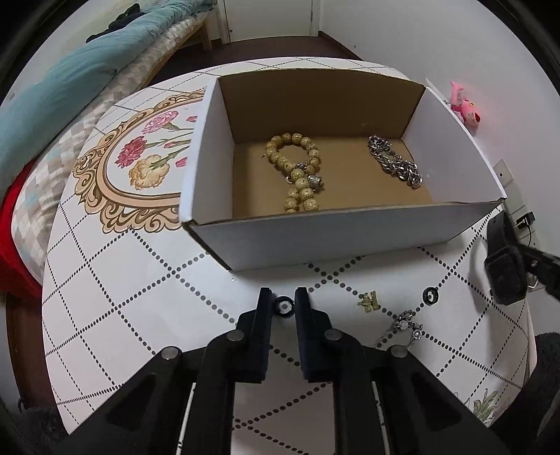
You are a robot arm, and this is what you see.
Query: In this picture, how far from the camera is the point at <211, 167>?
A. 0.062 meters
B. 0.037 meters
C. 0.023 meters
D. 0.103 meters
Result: D. 0.103 meters
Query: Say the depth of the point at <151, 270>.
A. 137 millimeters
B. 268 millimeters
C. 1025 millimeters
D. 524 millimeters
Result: A. 137 millimeters
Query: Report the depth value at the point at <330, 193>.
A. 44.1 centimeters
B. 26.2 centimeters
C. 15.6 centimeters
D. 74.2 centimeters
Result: C. 15.6 centimeters
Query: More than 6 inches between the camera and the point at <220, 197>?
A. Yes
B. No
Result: B. No
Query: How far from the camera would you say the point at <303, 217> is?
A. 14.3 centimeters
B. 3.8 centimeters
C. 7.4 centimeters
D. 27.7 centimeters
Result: C. 7.4 centimeters
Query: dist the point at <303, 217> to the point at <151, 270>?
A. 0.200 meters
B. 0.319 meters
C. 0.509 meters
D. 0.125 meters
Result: D. 0.125 meters
